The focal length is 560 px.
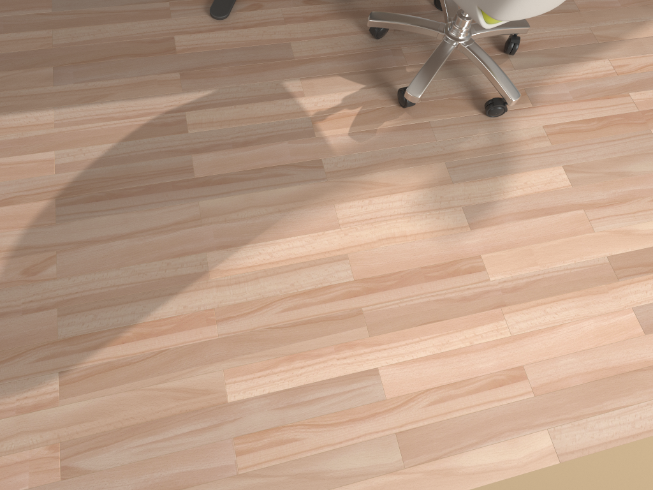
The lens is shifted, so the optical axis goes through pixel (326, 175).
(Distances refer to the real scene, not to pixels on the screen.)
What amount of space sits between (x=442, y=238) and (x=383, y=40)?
83 cm

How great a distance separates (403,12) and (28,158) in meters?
1.46

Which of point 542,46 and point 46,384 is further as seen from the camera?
point 542,46

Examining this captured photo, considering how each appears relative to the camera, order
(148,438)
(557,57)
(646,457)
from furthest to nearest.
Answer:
(557,57) > (646,457) > (148,438)

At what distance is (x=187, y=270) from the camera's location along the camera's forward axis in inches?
64.3

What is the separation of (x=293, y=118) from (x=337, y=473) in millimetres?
1087

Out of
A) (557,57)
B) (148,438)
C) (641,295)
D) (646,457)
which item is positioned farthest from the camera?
(557,57)

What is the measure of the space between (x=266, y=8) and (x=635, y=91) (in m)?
1.47

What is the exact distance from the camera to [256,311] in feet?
5.25

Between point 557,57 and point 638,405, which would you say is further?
point 557,57

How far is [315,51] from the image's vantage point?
209 centimetres

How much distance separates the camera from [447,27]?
2000mm

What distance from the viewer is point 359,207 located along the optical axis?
1797mm

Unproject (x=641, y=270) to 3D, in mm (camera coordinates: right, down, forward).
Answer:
(1010, 304, 1802)

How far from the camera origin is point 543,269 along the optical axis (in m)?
1.76

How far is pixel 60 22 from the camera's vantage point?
6.63 feet

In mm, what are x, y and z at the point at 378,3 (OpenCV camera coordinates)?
(208, -689, 2249)

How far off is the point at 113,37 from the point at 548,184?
5.30ft

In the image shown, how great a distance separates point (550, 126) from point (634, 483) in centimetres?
114

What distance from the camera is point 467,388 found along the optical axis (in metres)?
1.56

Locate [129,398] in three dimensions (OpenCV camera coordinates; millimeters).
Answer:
(-510, 577, 1454)

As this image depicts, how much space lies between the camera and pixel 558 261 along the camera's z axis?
70.3 inches

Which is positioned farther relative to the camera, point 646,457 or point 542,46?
point 542,46
